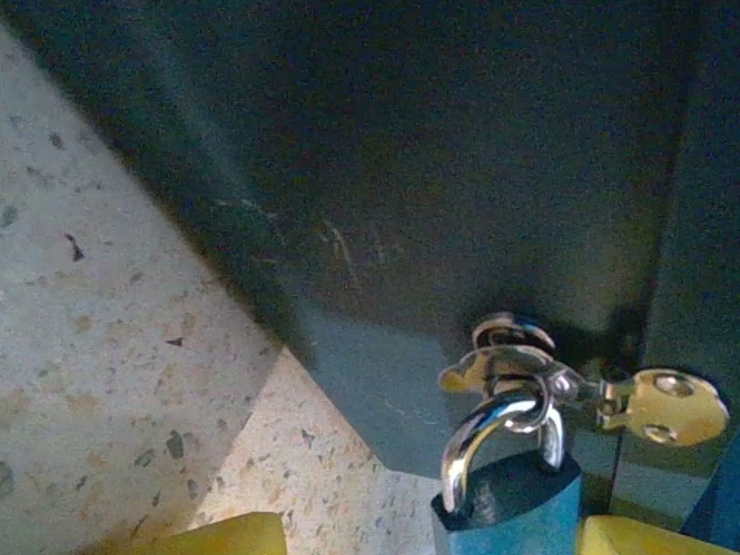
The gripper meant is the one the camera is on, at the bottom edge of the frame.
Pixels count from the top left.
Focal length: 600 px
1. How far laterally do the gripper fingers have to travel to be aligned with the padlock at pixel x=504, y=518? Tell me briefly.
Maybe 1.1cm right.
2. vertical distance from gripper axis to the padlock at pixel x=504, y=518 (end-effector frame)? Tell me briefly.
Go 0.8cm up.
